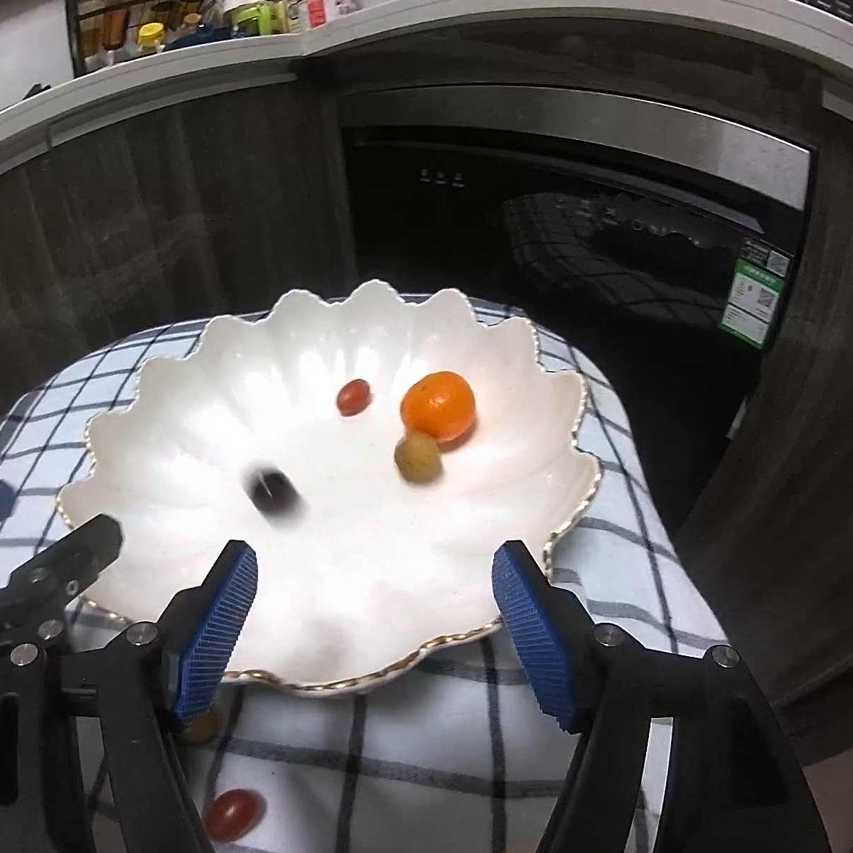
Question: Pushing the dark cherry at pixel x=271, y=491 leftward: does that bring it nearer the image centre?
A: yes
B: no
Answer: B

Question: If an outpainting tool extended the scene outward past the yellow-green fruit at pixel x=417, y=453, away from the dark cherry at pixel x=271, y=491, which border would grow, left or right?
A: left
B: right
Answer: B

